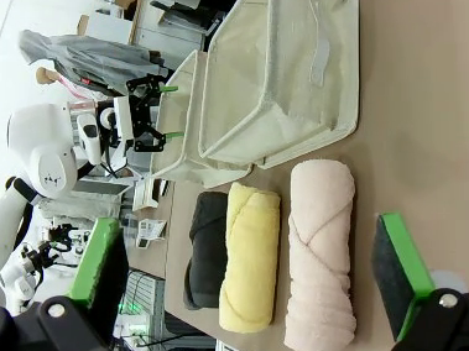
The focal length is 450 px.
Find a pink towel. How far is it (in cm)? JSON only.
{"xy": [319, 256], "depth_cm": 45.8}
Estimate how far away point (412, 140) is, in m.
0.441
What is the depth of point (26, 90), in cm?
478.6
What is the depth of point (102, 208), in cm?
272.3
